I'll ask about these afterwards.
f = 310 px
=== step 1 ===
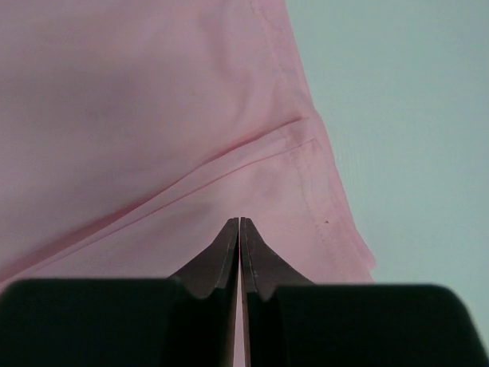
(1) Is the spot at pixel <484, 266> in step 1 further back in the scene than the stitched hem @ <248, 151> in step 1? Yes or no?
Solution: yes
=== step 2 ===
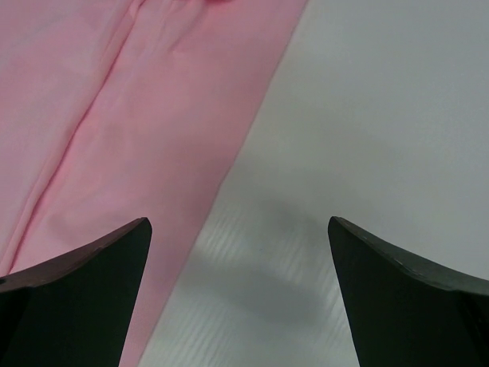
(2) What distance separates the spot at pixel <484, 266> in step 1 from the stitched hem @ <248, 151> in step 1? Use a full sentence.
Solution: distance from the spot at pixel <484, 266> in step 1 to the stitched hem @ <248, 151> in step 1 is roughly 0.232 m
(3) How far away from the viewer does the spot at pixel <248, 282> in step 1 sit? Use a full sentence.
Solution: The spot at pixel <248, 282> in step 1 lies at roughly 0.077 m from the camera.
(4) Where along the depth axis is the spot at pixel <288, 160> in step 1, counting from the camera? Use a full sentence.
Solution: The spot at pixel <288, 160> in step 1 sits 0.198 m from the camera.
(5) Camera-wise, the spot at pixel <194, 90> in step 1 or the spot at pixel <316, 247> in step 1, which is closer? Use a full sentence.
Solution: Between the spot at pixel <194, 90> in step 1 and the spot at pixel <316, 247> in step 1, the one more in the foreground is the spot at pixel <194, 90> in step 1.
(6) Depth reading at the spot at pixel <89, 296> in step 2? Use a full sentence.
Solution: The estimated depth of the spot at pixel <89, 296> in step 2 from the camera is 0.091 m.
